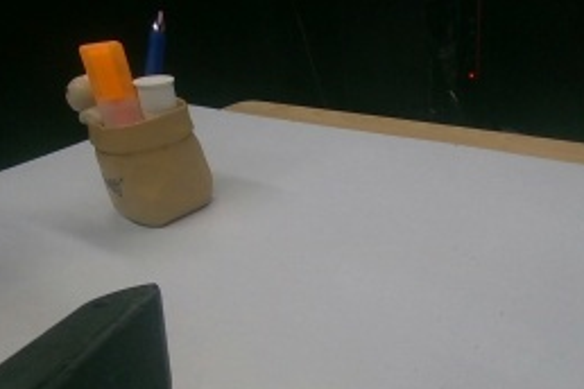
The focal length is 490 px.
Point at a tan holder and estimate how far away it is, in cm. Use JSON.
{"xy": [155, 173], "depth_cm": 34.7}
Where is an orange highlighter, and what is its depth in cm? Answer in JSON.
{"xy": [102, 55], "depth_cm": 32.1}
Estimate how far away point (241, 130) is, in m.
0.550
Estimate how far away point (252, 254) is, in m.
0.323
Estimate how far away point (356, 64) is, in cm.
156.9
